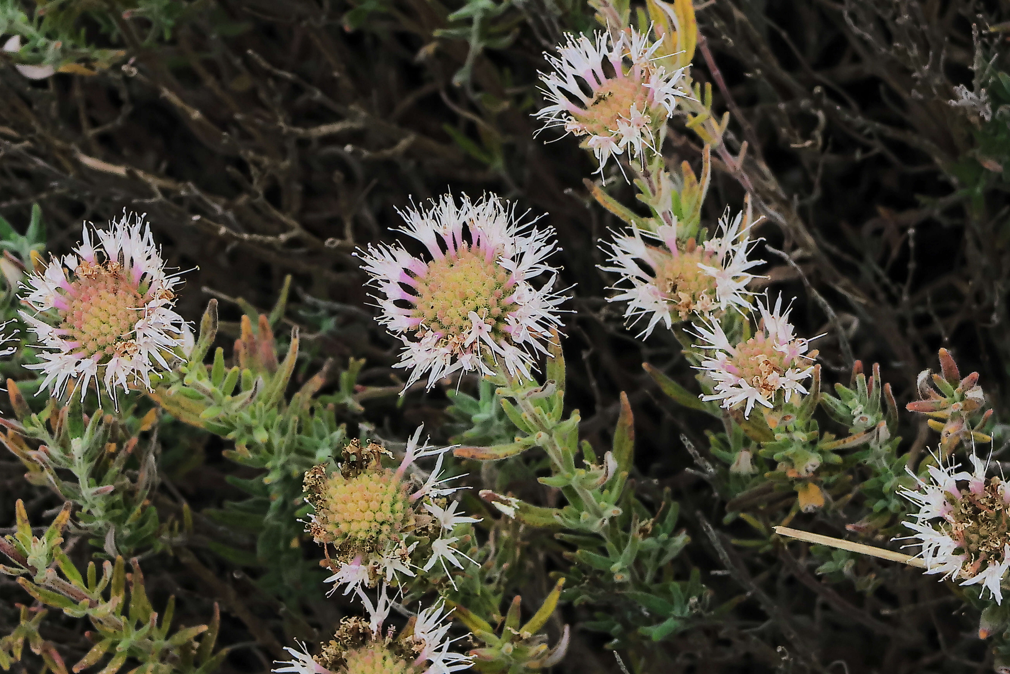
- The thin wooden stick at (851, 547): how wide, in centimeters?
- 0.2 cm.
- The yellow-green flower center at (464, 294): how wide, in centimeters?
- 1.8 cm.
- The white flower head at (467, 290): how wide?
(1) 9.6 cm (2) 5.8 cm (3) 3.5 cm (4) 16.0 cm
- (3)
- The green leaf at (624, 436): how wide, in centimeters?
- 0.4 cm.
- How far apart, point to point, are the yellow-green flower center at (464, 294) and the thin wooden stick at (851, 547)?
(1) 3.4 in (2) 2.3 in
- (1)
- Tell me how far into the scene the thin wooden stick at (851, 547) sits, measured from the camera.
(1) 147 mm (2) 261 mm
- (2)
